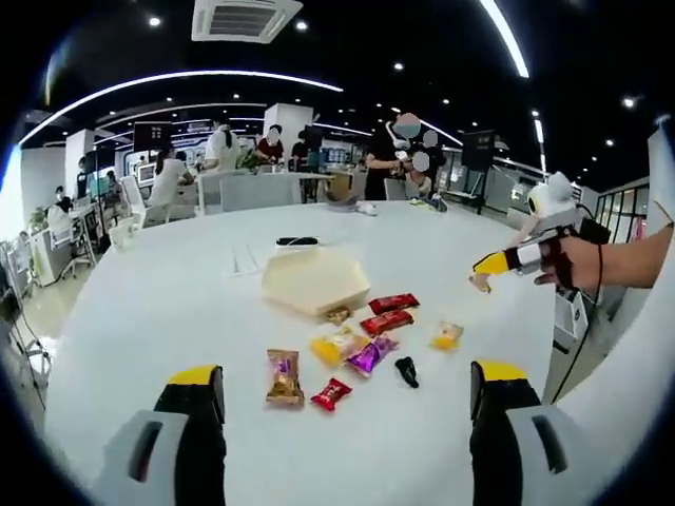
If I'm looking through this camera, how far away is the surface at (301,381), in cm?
24.5 centimetres

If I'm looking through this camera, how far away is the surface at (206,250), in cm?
54.7 centimetres

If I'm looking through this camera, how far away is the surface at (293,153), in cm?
386.3 centimetres

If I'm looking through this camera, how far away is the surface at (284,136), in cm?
504.2 centimetres

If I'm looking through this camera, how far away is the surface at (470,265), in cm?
62.6 centimetres

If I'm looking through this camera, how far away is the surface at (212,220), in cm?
80.2 centimetres

